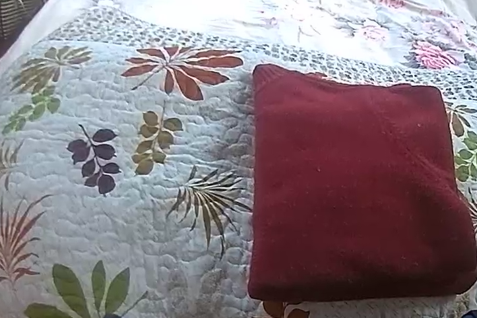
Grasp planning: width of the dark red garment? Tell me briefly.
=> Close to 22.0 centimetres.
What's the distance between the dark red garment near (359, 186) and the quilt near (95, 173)? Tell me briefly.
=> Around 30.1 centimetres, point to point.
Quick one: depth of the dark red garment? Tell me briefly.
=> I'd estimate 41.0 centimetres.
